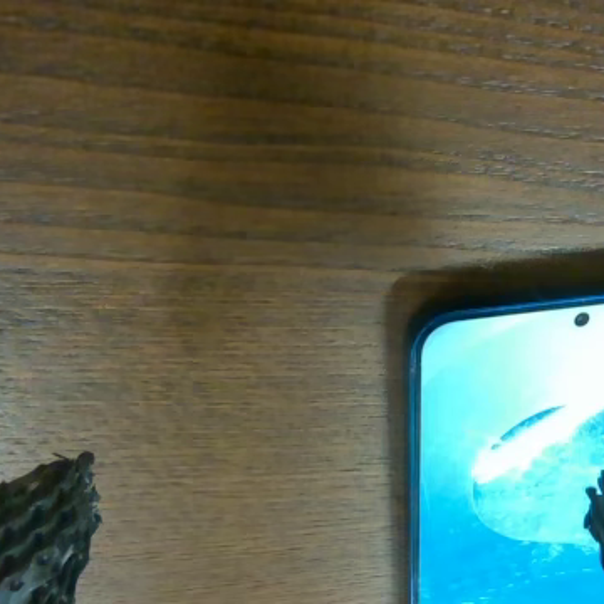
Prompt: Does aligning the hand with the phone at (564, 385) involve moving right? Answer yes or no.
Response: yes

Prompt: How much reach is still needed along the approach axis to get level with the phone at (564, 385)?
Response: 1.3 inches

